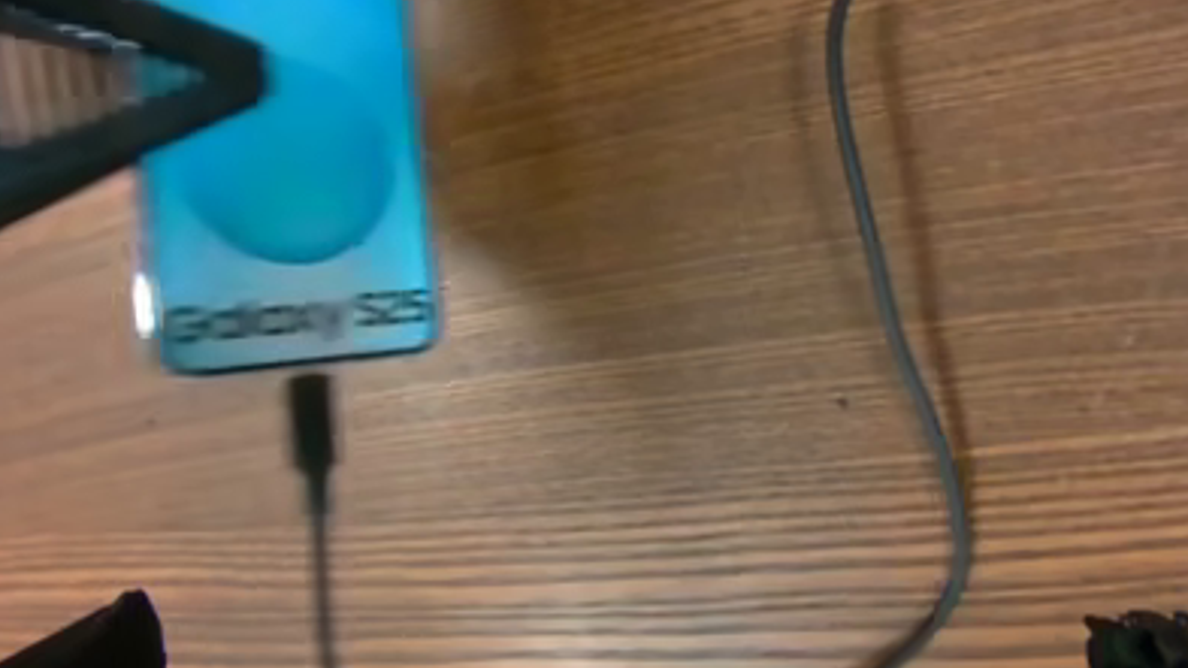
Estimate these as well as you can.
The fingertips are 18 centimetres off the tabletop.
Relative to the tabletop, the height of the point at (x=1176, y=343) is 0 centimetres.
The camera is 27 centimetres above the tabletop.
